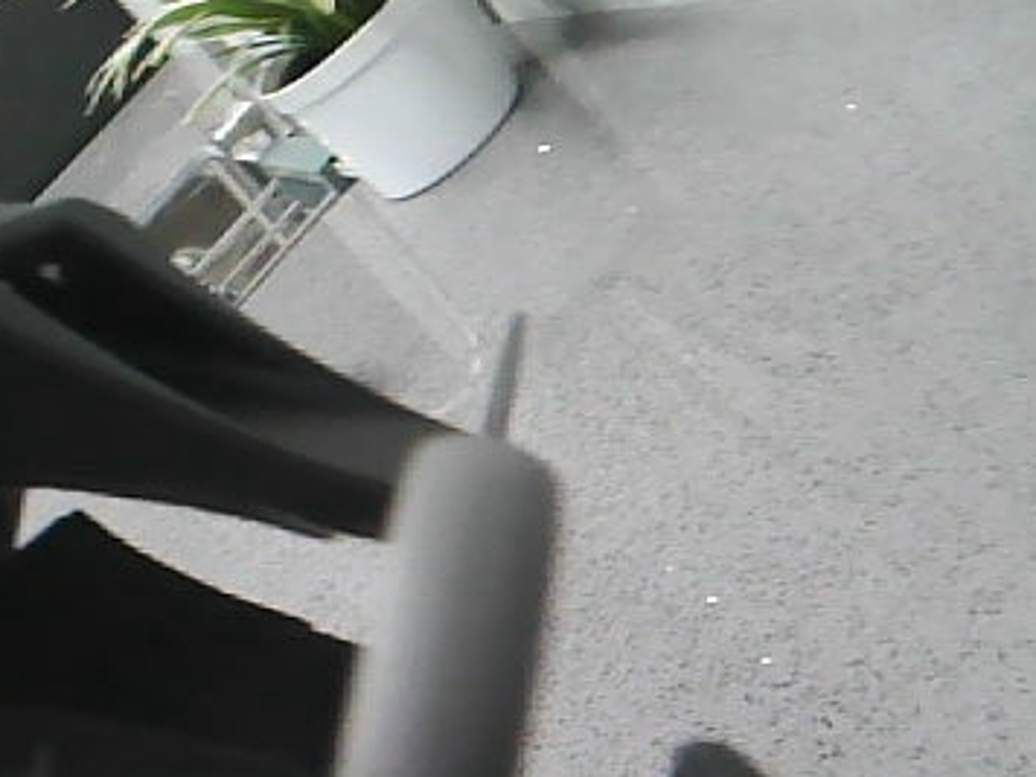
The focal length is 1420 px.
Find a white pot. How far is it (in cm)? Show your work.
Pixel: (405, 97)
Edges: (338, 155), (484, 13)
Size in the image = √((484 - 338)² + (155 - 13)²) = 204 px
True size ≈ 15.1 cm
Depth = focal length · true size / size in the image = 1420 · 15.1 / 204 = 105.1 cm
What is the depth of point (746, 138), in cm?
81.3
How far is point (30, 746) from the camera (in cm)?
19.4
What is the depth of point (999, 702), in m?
0.438
